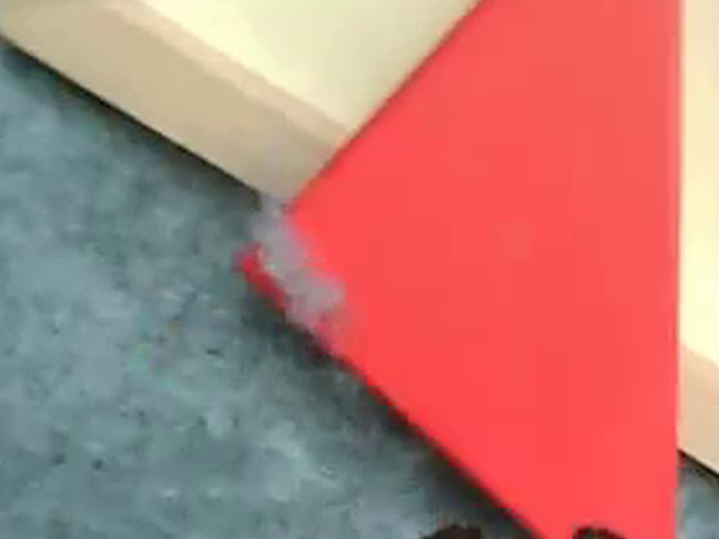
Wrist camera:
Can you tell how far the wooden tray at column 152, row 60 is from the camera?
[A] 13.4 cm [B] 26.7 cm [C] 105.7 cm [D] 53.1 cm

[A] 13.4 cm

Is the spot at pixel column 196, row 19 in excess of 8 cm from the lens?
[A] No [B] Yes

[B] Yes

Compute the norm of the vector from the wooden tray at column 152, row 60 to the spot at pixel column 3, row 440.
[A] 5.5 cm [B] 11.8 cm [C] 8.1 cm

[A] 5.5 cm

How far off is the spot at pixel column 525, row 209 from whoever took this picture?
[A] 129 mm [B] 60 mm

[A] 129 mm

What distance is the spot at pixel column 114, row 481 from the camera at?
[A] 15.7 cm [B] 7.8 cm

[A] 15.7 cm

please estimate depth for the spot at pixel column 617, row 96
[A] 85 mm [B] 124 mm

[B] 124 mm

